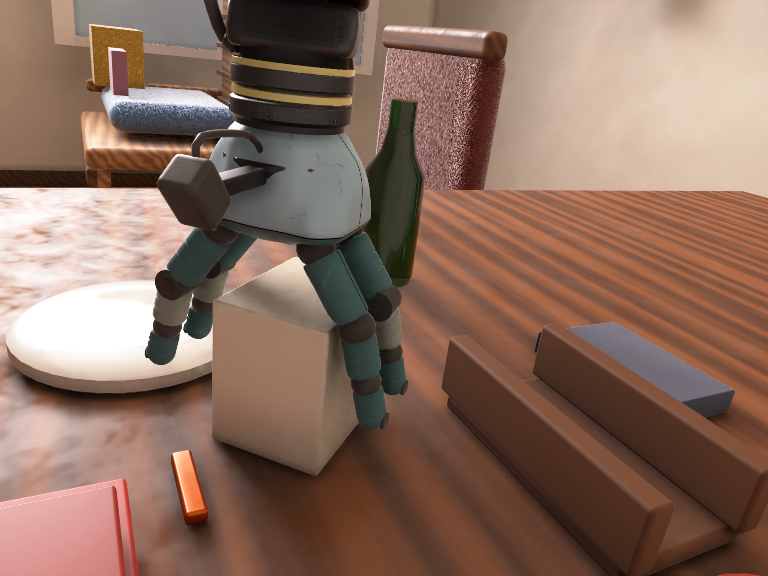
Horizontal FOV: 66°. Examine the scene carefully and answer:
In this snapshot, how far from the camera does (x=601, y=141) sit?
9.774 feet

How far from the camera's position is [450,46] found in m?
1.796

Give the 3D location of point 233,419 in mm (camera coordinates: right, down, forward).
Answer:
(-86, 75, 339)

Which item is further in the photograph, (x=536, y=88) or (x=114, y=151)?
(x=536, y=88)

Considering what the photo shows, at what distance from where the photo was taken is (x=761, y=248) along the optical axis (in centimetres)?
93.7

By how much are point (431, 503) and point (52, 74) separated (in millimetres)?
3860

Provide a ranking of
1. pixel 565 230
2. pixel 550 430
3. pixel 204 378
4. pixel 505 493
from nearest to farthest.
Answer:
pixel 550 430 → pixel 505 493 → pixel 204 378 → pixel 565 230

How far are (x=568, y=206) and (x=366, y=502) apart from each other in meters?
0.856

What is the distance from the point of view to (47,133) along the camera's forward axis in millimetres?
3497

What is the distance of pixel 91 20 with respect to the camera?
3.153 m

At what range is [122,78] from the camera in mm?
2539

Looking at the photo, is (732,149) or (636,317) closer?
(636,317)

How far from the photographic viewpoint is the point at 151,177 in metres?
3.801

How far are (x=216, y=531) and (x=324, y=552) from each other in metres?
0.053

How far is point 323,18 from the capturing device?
0.862 ft

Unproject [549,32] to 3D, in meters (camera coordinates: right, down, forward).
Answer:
(0.903, -1.394, 3.247)

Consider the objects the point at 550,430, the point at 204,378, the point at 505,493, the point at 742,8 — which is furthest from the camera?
the point at 742,8

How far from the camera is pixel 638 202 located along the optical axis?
1.168 m

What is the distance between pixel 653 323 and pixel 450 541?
39.2 cm

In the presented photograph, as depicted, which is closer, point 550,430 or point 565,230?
point 550,430

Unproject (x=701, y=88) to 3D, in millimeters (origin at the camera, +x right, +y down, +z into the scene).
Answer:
(1326, -833, 2487)

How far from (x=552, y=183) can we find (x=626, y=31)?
83.1cm

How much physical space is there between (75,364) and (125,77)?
253.1 centimetres
